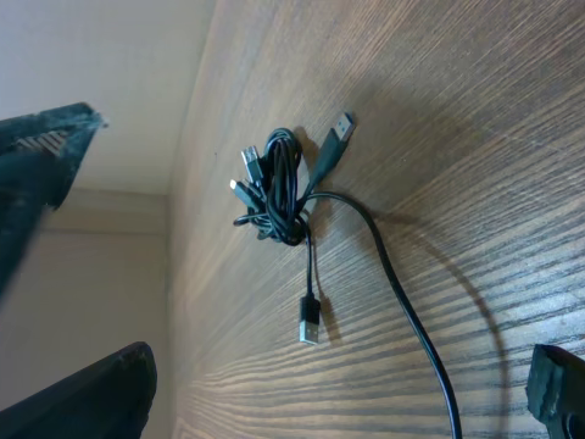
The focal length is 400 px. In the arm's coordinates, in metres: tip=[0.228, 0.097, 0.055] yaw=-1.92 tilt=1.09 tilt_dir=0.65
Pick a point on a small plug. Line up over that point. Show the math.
Small plug: pixel (310, 304)
Where the gripper would land: (527, 332)
Offset right in the picture: about -0.155 m
Offset up in the picture: about -0.009 m (measured in the arm's xy plane; from this camera angle, the point appears above the landing spot)
Picture right, in the arm's axes = (cos(yaw), sin(yaw)) = (cos(-1.92), sin(-1.92)) = (-0.342, -0.940)
Picture up, in the arm's axes = (-sin(yaw), cos(yaw)) = (0.940, -0.342)
Move = offset right * picture right + offset up * picture up = -0.155 * (-0.342, -0.940) + (-0.009) * (0.940, -0.342) = (0.045, 0.149) m
Goal = tip + move = (0.228, 0.097) + (0.045, 0.149) = (0.273, 0.246) m
Distance to move = sqrt(0.045^2 + 0.149^2) = 0.156 m
Lined up to begin with (within 0.02 m)? 0.156 >= 0.02, so no
